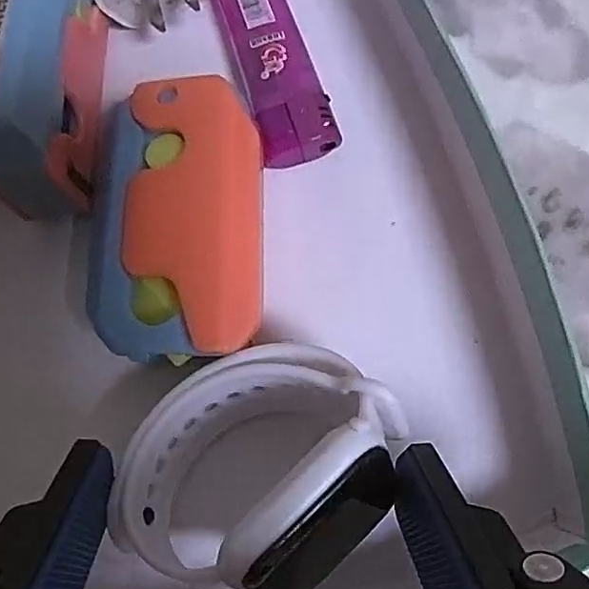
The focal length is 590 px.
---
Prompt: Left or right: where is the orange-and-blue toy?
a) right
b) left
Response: b)

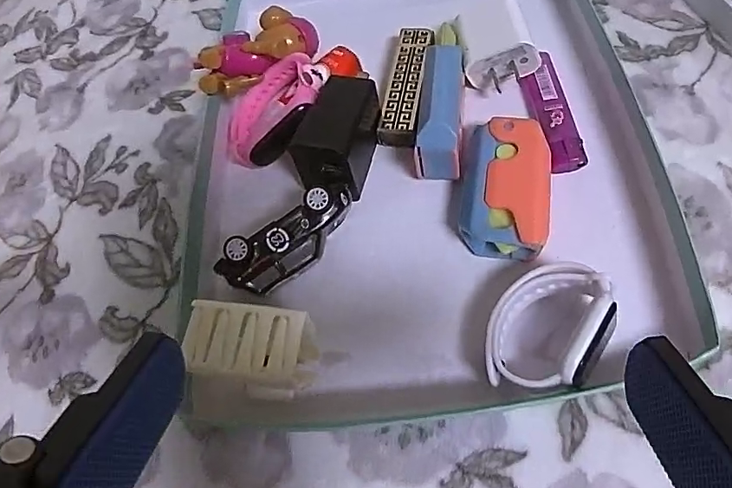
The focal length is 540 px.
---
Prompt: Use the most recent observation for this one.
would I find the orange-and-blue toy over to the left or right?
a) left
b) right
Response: b)

